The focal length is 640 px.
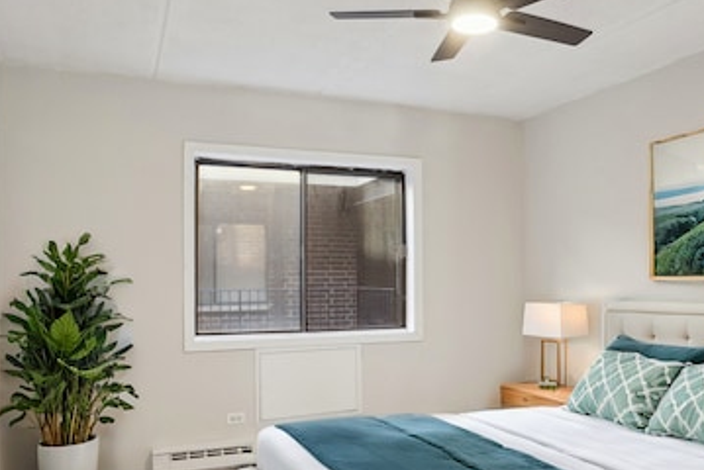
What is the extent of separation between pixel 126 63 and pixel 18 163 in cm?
89

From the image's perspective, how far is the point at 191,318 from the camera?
4315 mm

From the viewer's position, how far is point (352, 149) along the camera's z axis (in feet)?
15.8

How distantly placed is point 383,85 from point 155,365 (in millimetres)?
2413

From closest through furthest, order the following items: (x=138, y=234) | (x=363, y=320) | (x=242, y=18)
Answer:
(x=242, y=18) < (x=138, y=234) < (x=363, y=320)

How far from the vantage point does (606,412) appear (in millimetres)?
3272

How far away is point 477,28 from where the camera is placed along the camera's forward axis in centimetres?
257

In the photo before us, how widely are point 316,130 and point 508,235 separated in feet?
5.89

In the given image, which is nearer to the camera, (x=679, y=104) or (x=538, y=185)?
(x=679, y=104)

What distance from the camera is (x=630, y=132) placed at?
419 cm

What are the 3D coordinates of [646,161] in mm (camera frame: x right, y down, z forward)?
(1889, -464, 4046)

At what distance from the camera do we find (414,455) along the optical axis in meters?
2.63

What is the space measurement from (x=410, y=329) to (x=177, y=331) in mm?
1756

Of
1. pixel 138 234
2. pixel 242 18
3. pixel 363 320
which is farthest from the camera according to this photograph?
pixel 363 320

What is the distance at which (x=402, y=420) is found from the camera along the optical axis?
3293 millimetres

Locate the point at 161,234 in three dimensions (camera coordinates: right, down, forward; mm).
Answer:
(-1252, 7, 4300)

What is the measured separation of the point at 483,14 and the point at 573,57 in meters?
1.64

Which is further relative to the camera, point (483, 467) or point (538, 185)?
point (538, 185)

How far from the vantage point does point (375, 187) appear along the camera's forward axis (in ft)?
16.9

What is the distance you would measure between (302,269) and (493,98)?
6.23 feet

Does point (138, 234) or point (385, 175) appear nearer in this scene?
point (138, 234)

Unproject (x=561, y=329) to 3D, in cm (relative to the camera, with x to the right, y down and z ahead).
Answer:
(146, 67, 431)

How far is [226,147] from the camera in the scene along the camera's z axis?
4477mm
